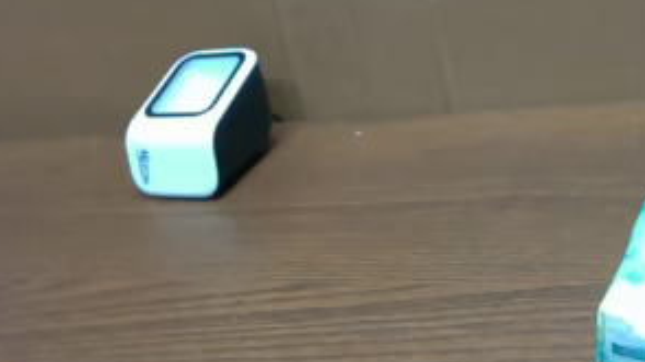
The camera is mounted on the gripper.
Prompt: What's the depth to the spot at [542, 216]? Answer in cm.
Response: Looks like 45.3 centimetres.

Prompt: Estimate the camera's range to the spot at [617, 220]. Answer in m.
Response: 0.427 metres, roughly.

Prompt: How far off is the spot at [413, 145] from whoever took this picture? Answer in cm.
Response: Roughly 59.2 centimetres.

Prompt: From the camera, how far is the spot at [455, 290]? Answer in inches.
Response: Close to 16.1 inches.

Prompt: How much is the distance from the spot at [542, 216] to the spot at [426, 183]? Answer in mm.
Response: My estimate is 104 millimetres.

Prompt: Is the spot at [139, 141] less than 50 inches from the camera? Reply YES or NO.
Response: YES.

